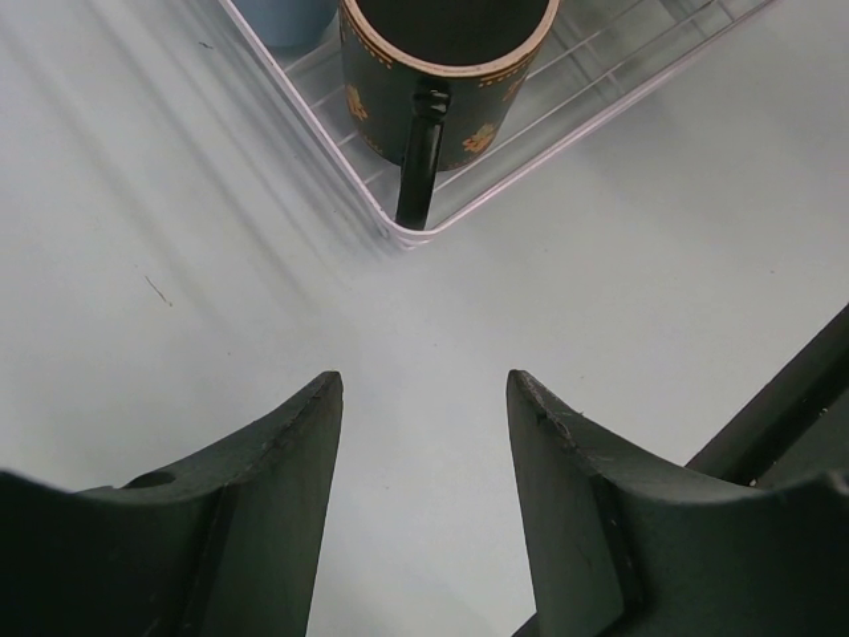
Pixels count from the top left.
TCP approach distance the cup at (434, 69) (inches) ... 5.9
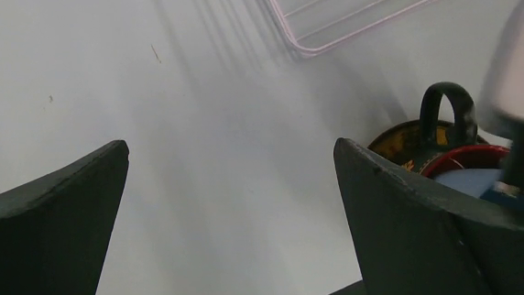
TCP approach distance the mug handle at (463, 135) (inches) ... 2.8
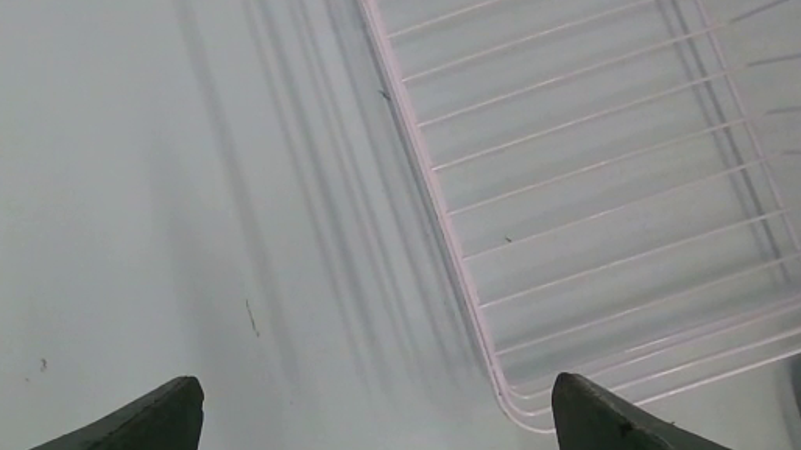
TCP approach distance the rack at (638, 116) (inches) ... 10.1
